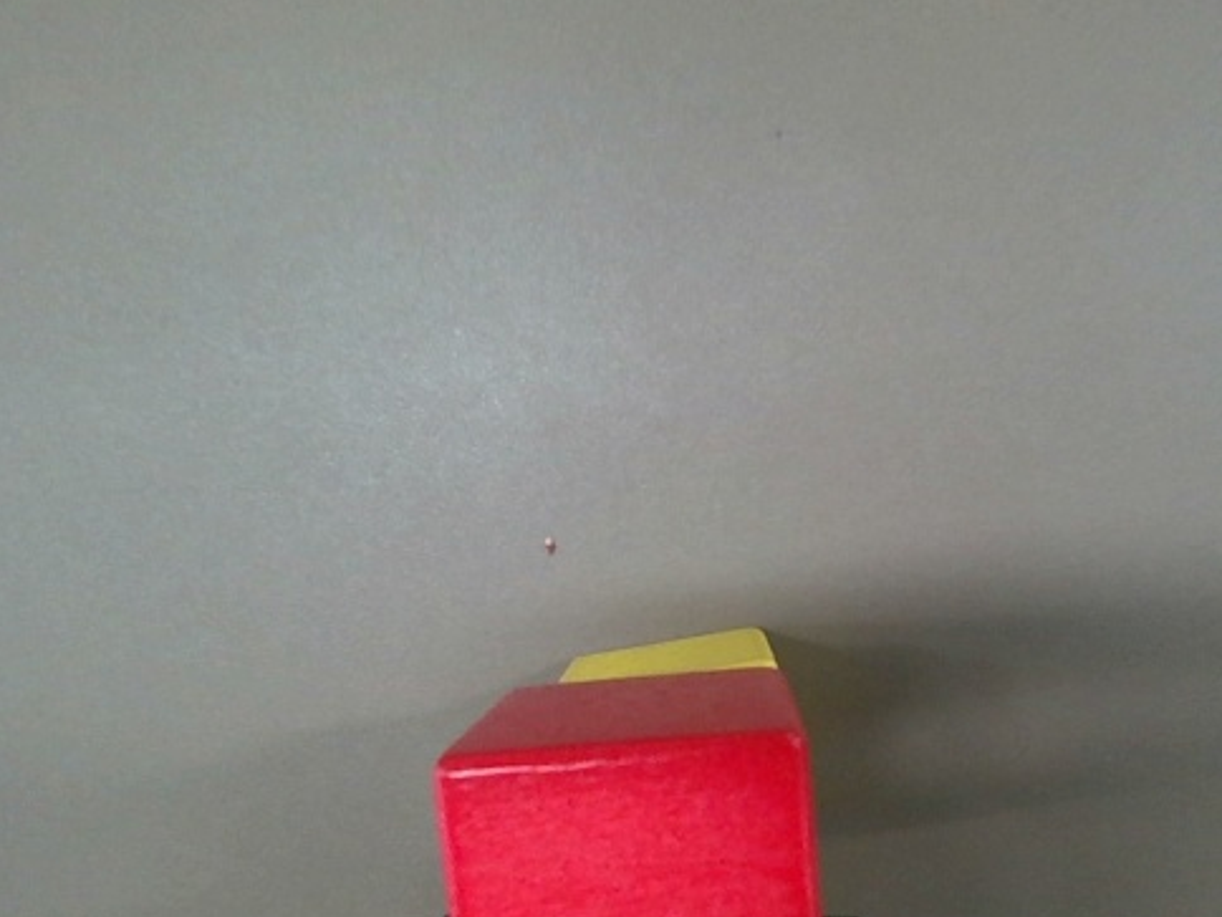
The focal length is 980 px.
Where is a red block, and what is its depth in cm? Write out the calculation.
Position in the image: (632, 862)
Edges: (450, 895), (815, 867)
Size in the image = √((815 - 450)² + (895 - 867)²) = 366 px
Real size ≈ 5.0 cm
Distance from the camera = focal length × real size / size in the image = 980 × 5.0 / 366 = 13.4 cm
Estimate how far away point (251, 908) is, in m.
0.26
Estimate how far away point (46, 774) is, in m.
0.25
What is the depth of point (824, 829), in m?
0.26
